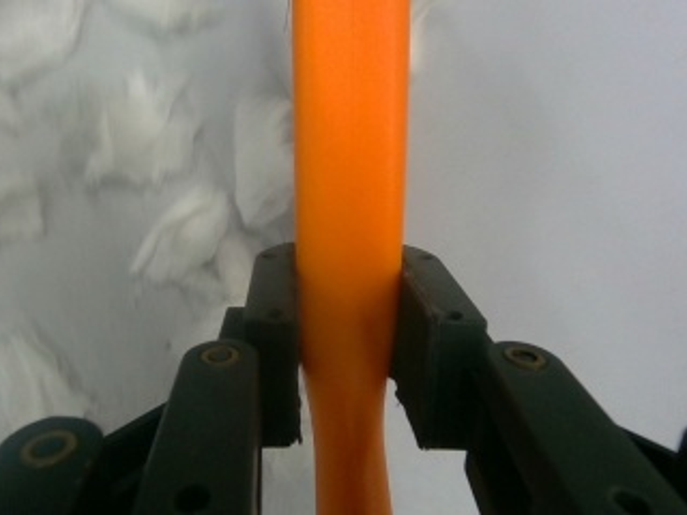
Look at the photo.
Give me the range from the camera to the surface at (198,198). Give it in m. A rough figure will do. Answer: 0.18 meters.
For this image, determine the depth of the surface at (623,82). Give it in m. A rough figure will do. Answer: 0.20 meters.
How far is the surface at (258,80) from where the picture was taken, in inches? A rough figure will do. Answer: 7 inches.
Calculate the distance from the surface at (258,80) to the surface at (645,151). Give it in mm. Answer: 161 millimeters.
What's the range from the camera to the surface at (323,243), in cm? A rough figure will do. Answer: 9 centimeters.
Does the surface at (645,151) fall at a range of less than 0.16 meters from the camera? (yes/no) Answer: No.
